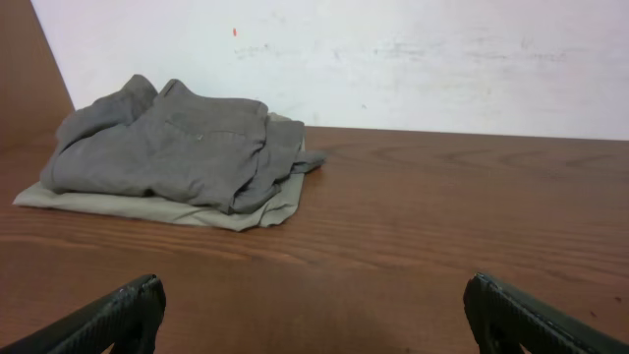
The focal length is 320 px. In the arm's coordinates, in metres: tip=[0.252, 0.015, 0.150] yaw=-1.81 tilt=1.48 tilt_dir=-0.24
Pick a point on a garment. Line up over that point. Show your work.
Garment: at (178, 146)
Where the gripper would land: below the image
Gap right in the image ≈ -0.187 m
Gap up in the image ≈ 0.328 m
Image right, in the arm's axes = (cos(yaw), sin(yaw)) = (cos(-1.81), sin(-1.81)) = (-0.237, -0.972)
Image up, in the arm's axes = (-sin(yaw), cos(yaw)) = (0.972, -0.237)
Move = gap right · image right + gap up · image up = -0.187 · (-0.237, -0.972) + 0.328 · (0.972, -0.237) = (0.363, 0.104) m
Goal = tip + move = (0.252, 0.015) + (0.363, 0.104) = (0.615, 0.119) m
Length of the move = √(0.363² + 0.104²) = 0.378 m
Lined up before moving (within 0.02 m)? 0.378 ≥ 0.02, so no
